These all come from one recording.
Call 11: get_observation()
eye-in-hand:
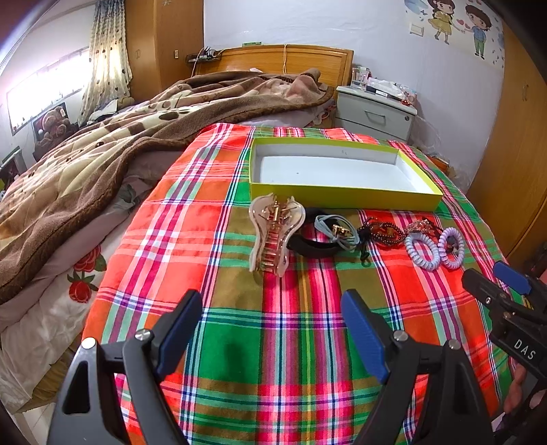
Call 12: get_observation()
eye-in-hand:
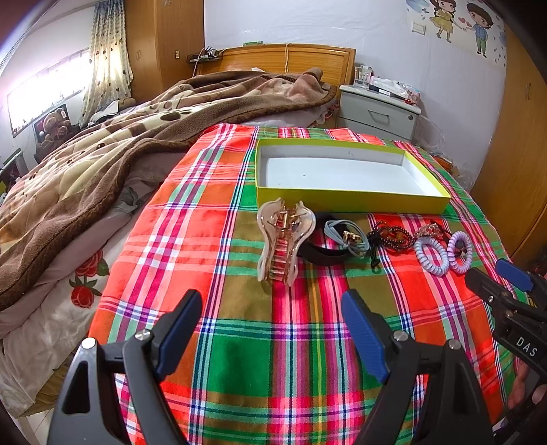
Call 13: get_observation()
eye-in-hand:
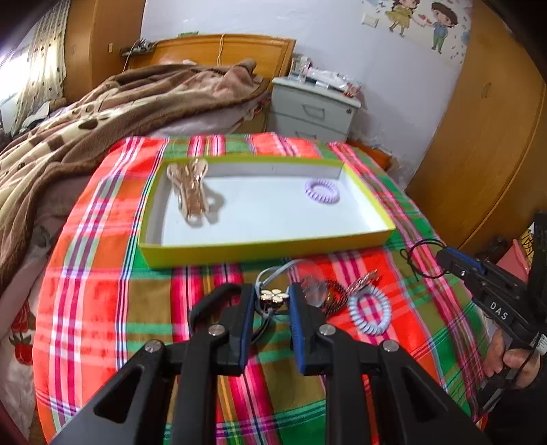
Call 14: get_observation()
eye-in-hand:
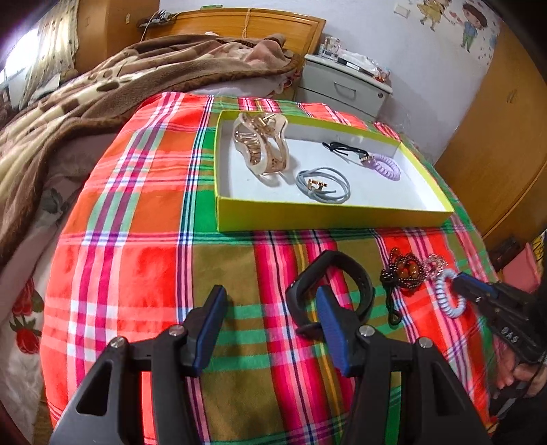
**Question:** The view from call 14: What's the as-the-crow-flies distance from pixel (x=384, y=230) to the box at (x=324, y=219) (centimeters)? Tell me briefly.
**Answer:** 7.4 centimetres or so.

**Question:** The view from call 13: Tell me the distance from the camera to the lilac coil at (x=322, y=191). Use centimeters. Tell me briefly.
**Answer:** About 29.9 centimetres.

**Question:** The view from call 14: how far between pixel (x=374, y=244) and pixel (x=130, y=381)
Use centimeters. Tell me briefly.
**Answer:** Close to 19.3 centimetres.

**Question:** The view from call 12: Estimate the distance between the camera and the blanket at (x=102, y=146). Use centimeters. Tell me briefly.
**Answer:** Approximately 55.3 centimetres.

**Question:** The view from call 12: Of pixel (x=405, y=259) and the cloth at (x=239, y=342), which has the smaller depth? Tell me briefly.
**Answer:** The cloth at (x=239, y=342), it seems.

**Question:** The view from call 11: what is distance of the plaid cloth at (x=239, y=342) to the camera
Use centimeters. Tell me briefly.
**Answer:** Estimated at 13.6 centimetres.

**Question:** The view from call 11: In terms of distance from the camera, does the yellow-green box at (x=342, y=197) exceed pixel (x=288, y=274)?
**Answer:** Yes.

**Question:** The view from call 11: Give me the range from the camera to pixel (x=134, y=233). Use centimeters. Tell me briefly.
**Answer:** Maybe 21.1 centimetres.

